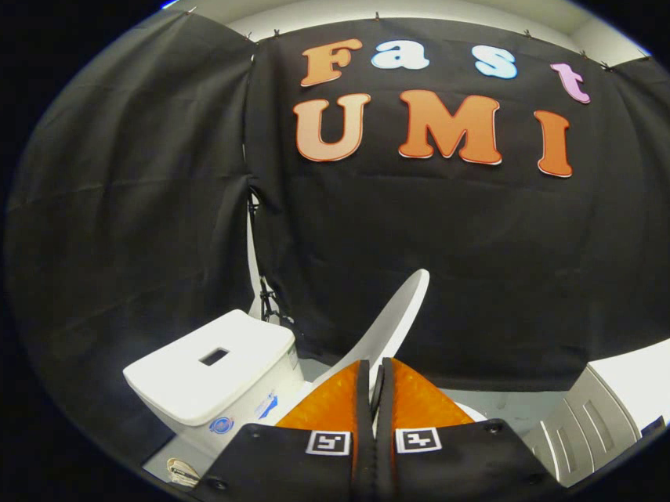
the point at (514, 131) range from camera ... 66.7 centimetres
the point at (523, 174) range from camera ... 70.0 centimetres
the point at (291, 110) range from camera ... 102.8 centimetres
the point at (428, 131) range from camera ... 81.5 centimetres
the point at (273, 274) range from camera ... 138.4 centimetres
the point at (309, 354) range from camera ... 148.9 centimetres
